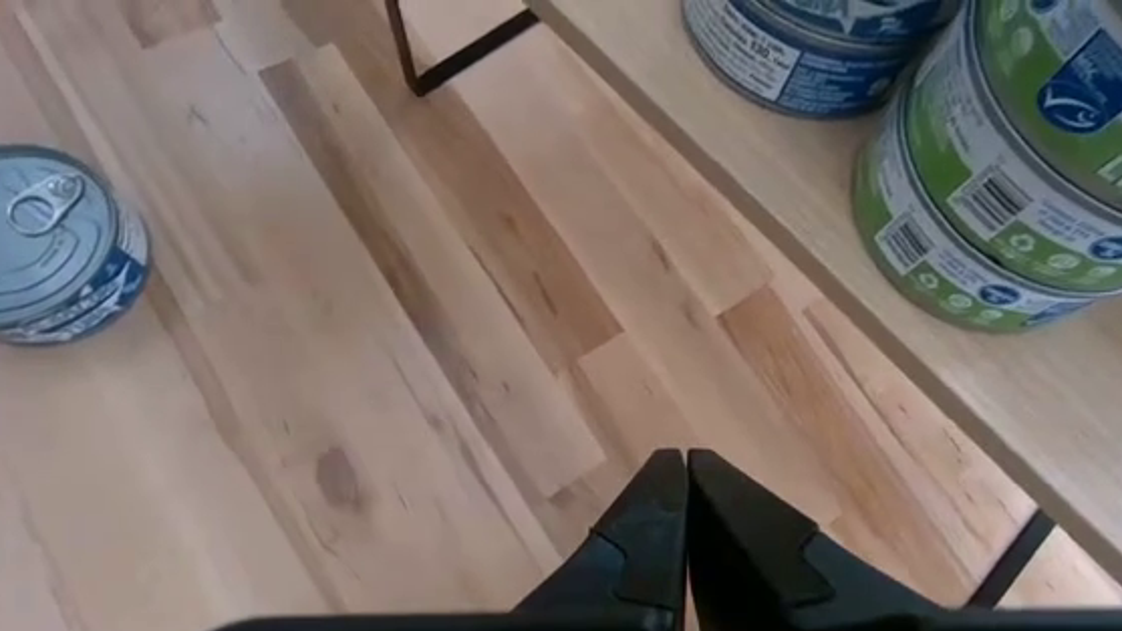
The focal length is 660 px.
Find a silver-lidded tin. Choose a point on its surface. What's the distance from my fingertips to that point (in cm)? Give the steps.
Where the fingertips would meet: pixel (695, 476), depth ≈ 10.9 cm
Silver-lidded tin: pixel (61, 240), depth ≈ 28.3 cm
Forward = object depth − fingertip depth = 28.3 − 10.9 = 17.4 cm
Right of the fingertips ≈ -26.0 cm
Down from the fingertips ≈ -7.2 cm
Straight-line distance = √(forward² + right² + down²) = √(17.4² + (-26.0)² + (-7.2)²) = 32.1 cm
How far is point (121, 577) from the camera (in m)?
0.28
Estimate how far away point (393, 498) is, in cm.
30.0
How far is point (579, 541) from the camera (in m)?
0.31
